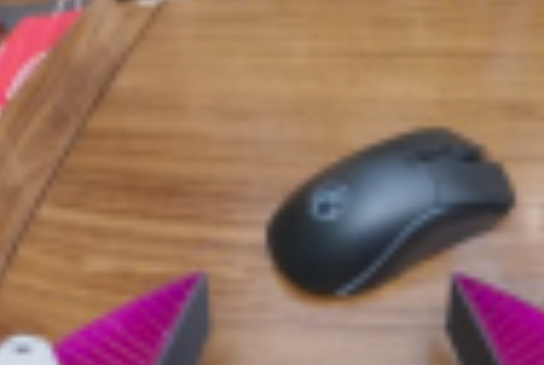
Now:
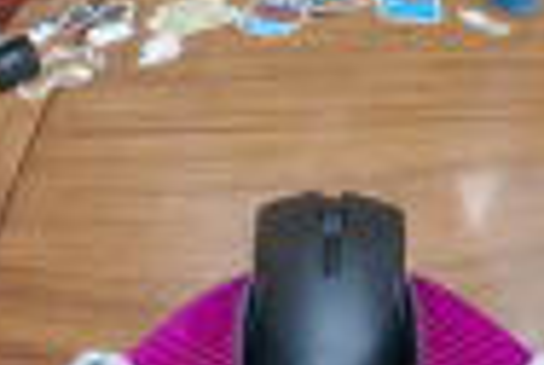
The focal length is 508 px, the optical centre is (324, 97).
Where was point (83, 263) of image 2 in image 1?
[176, 88]
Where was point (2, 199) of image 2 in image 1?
[121, 57]
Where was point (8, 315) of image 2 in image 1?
[116, 116]
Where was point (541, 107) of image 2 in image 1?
[518, 28]
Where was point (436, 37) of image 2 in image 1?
out of view
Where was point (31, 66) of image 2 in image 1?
out of view
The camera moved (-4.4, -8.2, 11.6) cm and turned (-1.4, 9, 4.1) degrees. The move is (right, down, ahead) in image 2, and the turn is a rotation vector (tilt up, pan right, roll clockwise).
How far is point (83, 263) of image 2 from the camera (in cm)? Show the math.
Match in image 1: (176, 88)
Lens distortion: too large to triangulate
Depth: about 20.7 cm
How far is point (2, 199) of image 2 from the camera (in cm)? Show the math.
Match in image 1: (121, 57)
Lens distortion: too large to triangulate
Depth: about 22.9 cm
